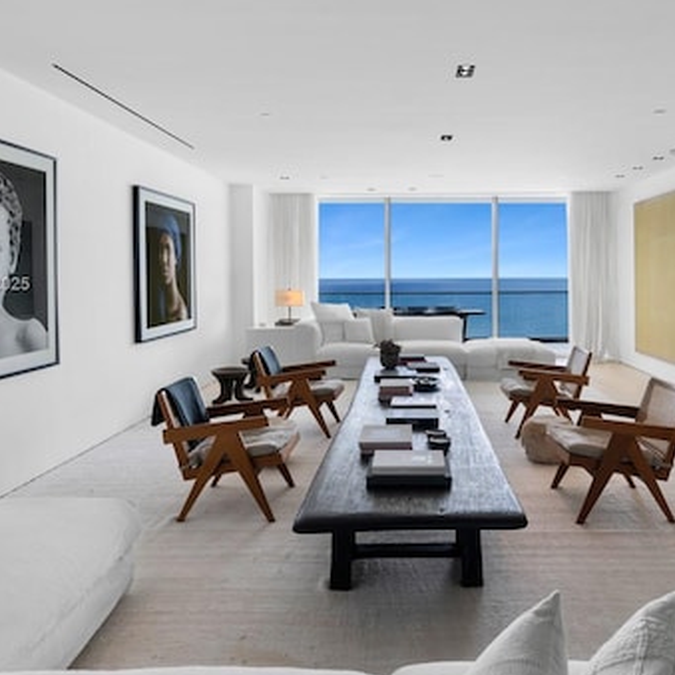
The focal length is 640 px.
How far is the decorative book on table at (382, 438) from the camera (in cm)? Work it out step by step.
Opposite edges: (358, 441), (413, 433)
Actual span: about 27.1 cm
Apparent span = sqrt((413 - 358)^2 + (441 - 433)^2) = 56 px
Depth = focal length * actual span / apparent span = 640 * 27.1 / 56 = 309.7 cm
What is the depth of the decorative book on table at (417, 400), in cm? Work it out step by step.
Opposite edges: (390, 400), (440, 401)
Actual span: about 32.3 cm
Apparent span = sqrt((440 - 390)^2 + (401 - 400)^2) = 50 px
Depth = focal length * actual span / apparent span = 640 * 32.3 / 50 = 413.4 cm
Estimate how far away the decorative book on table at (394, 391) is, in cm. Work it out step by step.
Opposite edges: (378, 391), (414, 389)
Actual span: about 25.0 cm
Apparent span = sqrt((414 - 378)^2 + (391 - 389)^2) = 36 px
Depth = focal length * actual span / apparent span = 640 * 25.0 / 36 = 444.4 cm
